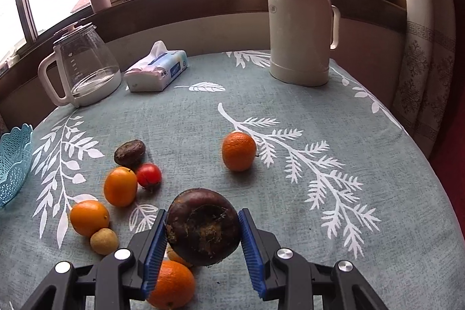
how far apart the large dark brown round fruit at (202, 224) and the tissue pack at (154, 71)
Use m. 0.351 meters
How far off is the large dark brown round fruit at (202, 224) from whoever took this picture (m)? 0.101 meters
Not the length, the width: how wide is the small red tomato at (148, 174) (m)? 0.026 meters
Camera-wise, the tissue pack at (154, 71) or the small red tomato at (148, 174), which is closer? the small red tomato
